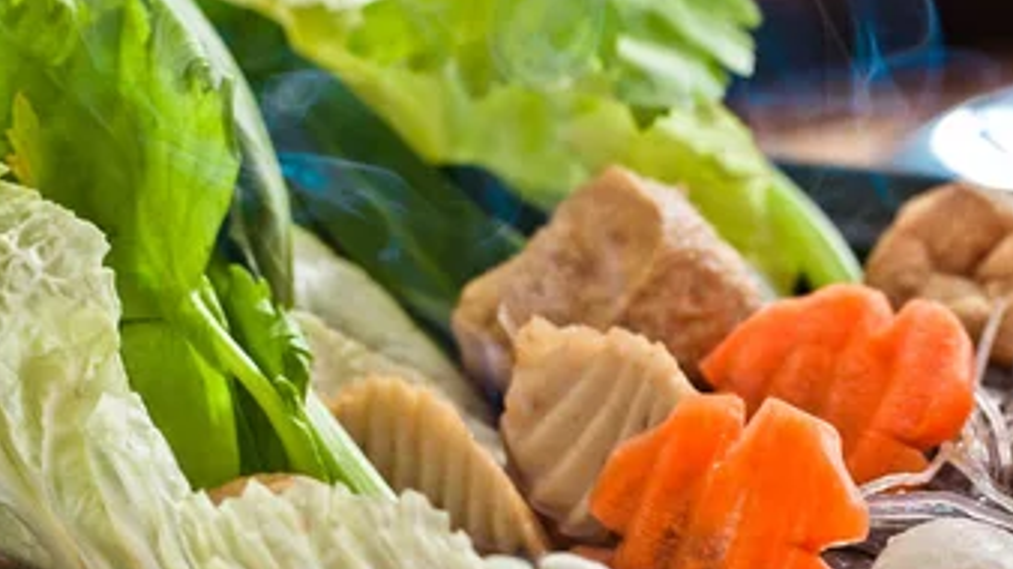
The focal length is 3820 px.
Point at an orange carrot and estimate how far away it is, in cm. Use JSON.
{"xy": [732, 510], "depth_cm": 58.2}
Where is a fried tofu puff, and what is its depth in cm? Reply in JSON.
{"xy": [612, 277], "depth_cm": 65.8}
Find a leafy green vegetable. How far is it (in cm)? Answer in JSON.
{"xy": [546, 52], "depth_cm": 69.9}
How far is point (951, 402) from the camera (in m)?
0.623
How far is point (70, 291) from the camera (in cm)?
57.5
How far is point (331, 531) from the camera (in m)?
0.554
